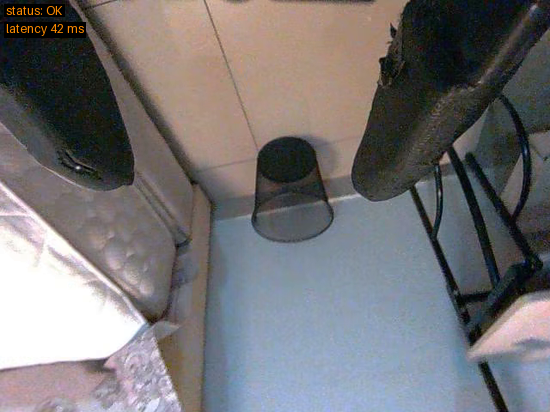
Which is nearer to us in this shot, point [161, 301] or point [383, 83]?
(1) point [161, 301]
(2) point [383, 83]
2
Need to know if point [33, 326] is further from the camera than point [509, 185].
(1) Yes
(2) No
2
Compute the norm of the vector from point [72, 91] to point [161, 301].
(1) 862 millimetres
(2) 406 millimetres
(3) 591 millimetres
1
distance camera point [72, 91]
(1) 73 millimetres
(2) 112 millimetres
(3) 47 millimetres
1
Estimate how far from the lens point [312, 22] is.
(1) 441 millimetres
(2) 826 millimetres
2
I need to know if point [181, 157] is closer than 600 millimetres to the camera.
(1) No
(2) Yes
1
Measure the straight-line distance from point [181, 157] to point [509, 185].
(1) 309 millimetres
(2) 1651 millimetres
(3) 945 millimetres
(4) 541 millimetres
3
